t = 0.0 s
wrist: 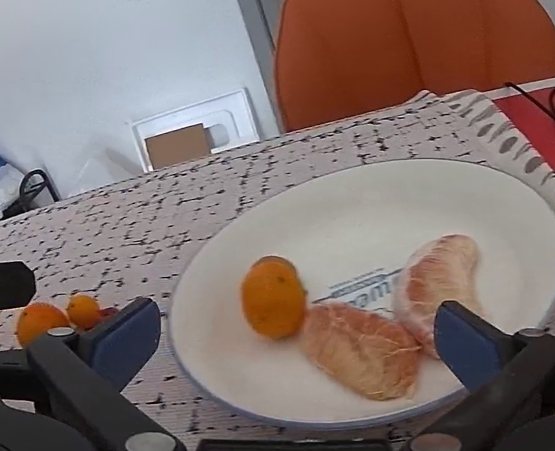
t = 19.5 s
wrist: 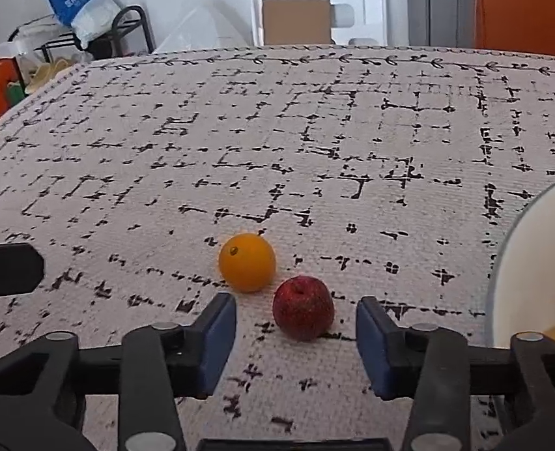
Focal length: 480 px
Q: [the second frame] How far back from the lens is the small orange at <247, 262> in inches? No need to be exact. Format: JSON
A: {"estimate_in": 8}
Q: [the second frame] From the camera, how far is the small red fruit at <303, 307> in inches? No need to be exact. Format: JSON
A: {"estimate_in": 7}
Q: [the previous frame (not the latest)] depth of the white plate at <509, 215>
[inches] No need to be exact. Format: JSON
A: {"estimate_in": 10}
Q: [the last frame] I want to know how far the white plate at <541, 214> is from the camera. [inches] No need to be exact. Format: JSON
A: {"estimate_in": 7}
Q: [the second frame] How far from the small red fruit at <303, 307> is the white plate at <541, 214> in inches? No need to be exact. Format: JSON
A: {"estimate_in": 4}
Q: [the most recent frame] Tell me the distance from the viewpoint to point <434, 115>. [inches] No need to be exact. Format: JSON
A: {"estimate_in": 12}
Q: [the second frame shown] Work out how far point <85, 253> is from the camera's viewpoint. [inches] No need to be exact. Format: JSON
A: {"estimate_in": 9}
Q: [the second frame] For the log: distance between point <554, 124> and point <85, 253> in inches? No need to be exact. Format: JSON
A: {"estimate_in": 11}
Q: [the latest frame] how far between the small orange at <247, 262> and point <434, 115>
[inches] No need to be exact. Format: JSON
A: {"estimate_in": 7}
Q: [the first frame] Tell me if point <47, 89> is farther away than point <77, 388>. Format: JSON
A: {"estimate": true}
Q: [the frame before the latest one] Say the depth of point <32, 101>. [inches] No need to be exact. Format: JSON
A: {"estimate_in": 70}
